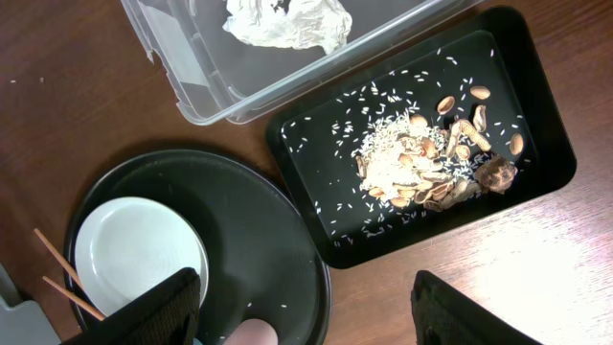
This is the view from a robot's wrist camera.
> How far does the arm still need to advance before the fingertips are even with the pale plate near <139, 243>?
26.3 centimeters along the approach axis.
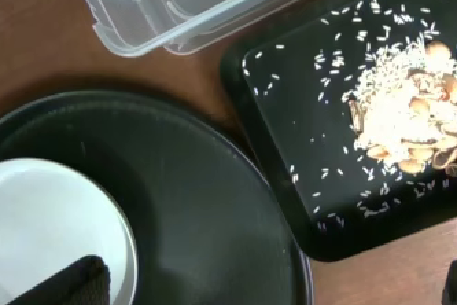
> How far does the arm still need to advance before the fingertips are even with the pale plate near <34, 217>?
26.4 centimeters along the approach axis.
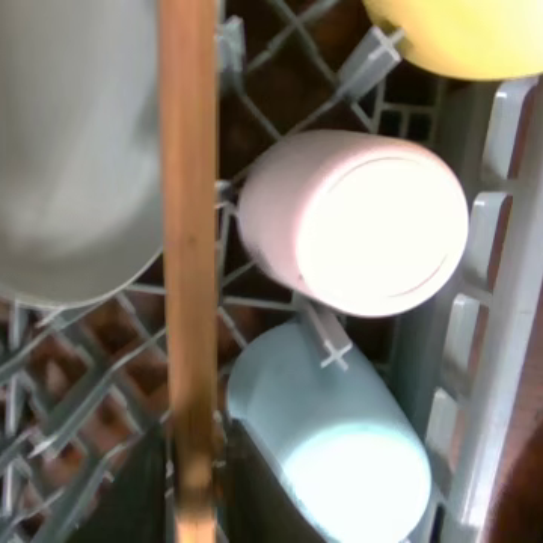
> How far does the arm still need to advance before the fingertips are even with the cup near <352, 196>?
7.4 centimeters along the approach axis.
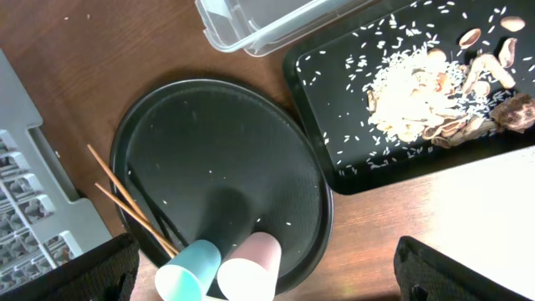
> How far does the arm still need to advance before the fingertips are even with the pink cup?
17.0 centimeters along the approach axis.
